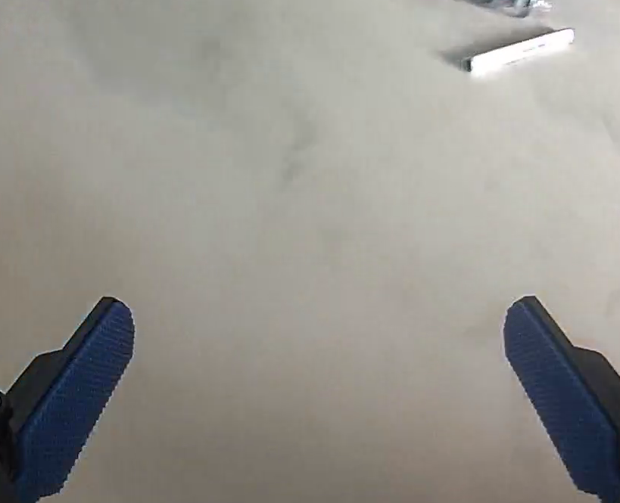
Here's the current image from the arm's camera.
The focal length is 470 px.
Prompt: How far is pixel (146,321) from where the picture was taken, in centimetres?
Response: 22.0

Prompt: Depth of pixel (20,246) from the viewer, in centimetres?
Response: 23.0

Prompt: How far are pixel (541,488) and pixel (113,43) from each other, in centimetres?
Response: 38.7

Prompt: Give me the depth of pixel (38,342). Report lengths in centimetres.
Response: 21.1

